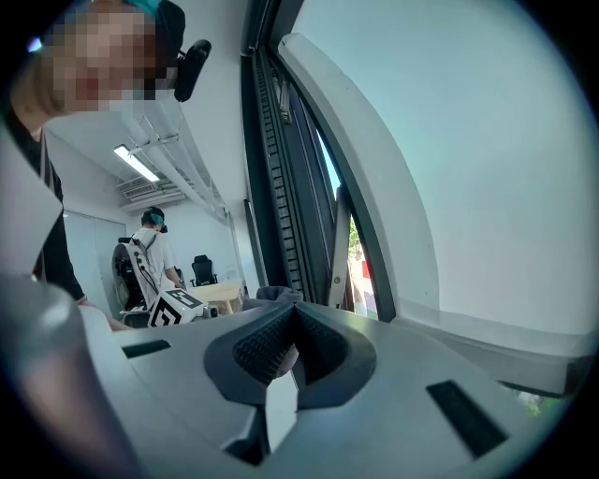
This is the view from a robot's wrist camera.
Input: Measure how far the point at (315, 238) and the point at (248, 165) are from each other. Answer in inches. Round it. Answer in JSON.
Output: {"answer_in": 6}
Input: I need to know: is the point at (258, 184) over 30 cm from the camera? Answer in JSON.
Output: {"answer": false}
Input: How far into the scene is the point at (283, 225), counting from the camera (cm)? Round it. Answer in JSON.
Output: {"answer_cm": 19}
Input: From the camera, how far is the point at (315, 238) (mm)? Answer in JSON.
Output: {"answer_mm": 214}
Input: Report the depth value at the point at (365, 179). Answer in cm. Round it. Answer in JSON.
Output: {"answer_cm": 21}
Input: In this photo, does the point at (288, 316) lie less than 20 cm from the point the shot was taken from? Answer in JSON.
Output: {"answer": true}
